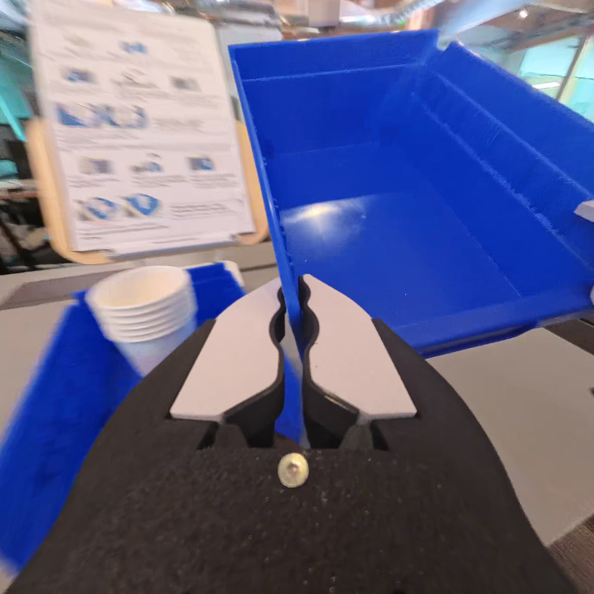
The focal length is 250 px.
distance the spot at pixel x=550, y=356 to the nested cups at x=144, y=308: 0.55 metres.
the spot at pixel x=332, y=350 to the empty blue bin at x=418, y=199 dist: 0.25 metres.
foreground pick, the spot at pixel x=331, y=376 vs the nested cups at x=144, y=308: The spot at pixel x=331, y=376.
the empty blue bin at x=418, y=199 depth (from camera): 0.27 metres.
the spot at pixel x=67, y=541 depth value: 0.04 metres.
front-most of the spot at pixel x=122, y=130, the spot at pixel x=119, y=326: The spot at pixel x=119, y=326.
